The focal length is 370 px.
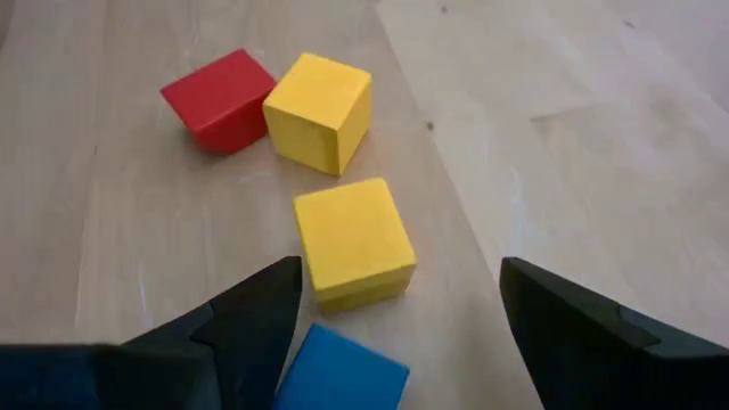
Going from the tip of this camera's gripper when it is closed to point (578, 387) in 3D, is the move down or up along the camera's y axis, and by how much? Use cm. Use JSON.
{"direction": "down", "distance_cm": 1.7}

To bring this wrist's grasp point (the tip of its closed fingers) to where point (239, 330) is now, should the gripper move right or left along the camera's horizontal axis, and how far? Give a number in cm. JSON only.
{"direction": "left", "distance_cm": 3.3}

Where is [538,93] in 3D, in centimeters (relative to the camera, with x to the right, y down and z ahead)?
(8.2, -5.4, 17.4)

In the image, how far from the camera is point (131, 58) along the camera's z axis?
18.0 cm

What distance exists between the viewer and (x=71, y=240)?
0.134m

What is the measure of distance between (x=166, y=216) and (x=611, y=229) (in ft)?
0.557

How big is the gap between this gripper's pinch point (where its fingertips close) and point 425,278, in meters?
0.024

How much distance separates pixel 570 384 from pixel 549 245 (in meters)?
0.071

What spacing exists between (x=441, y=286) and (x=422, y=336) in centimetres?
1.9

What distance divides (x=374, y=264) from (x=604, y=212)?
10.2 cm

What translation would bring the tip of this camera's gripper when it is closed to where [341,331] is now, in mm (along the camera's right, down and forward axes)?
(-19, 22, 12)

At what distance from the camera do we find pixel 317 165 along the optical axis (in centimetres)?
14.7

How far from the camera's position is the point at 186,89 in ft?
0.465

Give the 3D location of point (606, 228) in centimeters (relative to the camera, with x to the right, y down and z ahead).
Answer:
(9.3, 0.8, 14.1)

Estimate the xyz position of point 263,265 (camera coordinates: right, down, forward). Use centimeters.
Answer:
(-3.6, 2.1, 13.1)

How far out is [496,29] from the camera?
19.6 centimetres

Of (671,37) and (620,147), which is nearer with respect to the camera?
(620,147)

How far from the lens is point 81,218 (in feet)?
0.454

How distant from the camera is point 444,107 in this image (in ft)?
0.552

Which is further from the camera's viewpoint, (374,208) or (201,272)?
(201,272)

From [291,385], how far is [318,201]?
50mm

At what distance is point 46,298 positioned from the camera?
0.406 feet

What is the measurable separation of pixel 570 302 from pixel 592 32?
185mm

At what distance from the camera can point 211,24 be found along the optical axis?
7.61 inches

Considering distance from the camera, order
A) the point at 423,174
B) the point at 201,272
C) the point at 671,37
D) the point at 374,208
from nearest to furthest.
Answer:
the point at 374,208 < the point at 201,272 < the point at 423,174 < the point at 671,37

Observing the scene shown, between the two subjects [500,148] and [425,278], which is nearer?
[425,278]

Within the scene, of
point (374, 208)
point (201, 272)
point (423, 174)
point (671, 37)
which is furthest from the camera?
point (671, 37)
